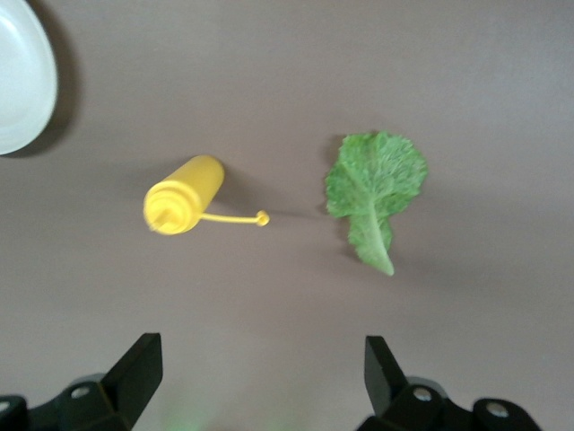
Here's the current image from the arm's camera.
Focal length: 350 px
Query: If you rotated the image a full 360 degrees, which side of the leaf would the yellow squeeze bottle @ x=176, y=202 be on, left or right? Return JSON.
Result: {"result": "left"}
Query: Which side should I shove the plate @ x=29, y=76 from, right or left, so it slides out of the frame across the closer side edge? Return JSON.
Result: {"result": "right"}
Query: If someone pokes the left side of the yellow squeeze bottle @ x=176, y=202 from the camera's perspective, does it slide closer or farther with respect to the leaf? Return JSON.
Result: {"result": "closer"}
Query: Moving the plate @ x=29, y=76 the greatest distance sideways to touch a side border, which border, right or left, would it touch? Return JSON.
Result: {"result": "right"}
